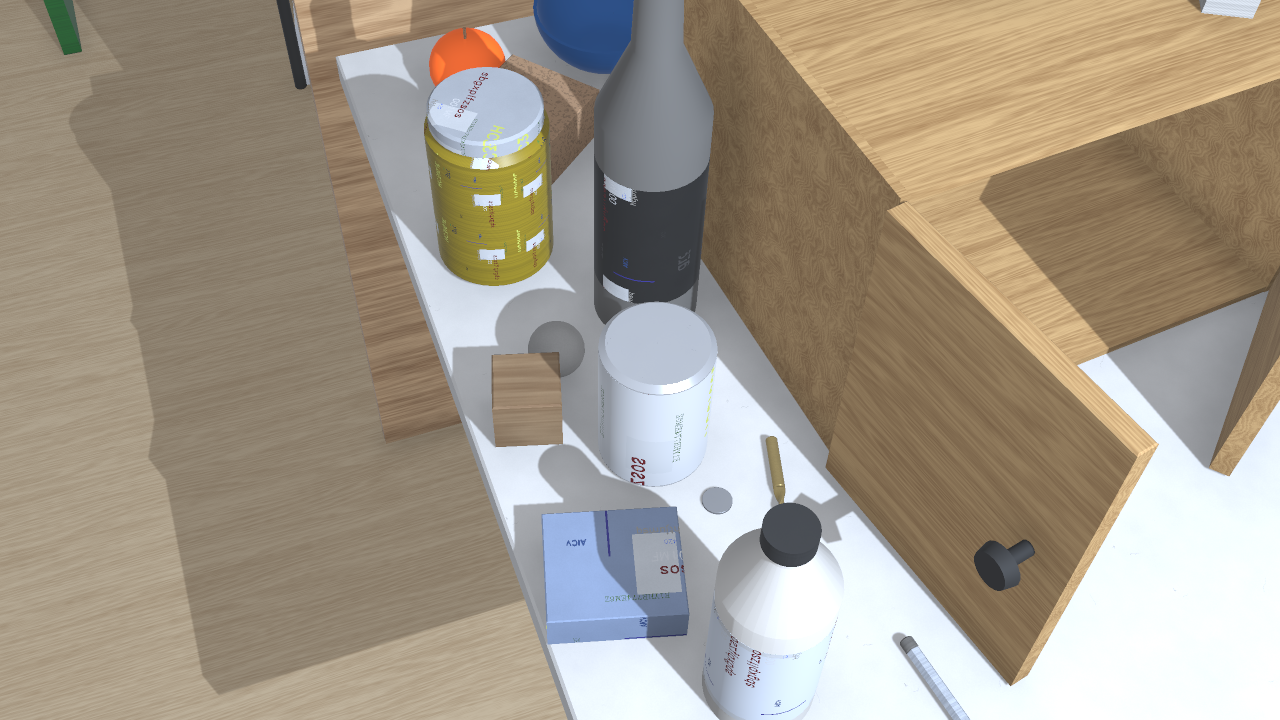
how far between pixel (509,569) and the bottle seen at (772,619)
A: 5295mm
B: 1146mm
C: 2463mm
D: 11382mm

B

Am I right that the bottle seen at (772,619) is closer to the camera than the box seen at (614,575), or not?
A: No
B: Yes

B

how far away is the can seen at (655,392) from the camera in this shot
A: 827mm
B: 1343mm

A

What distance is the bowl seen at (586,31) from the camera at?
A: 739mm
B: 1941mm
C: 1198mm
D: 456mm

C

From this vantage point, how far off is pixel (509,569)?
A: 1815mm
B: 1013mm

A

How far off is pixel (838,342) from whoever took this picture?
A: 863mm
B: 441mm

A

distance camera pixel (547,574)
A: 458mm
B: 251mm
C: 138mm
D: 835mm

D

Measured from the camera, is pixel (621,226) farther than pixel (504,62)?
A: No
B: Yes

A

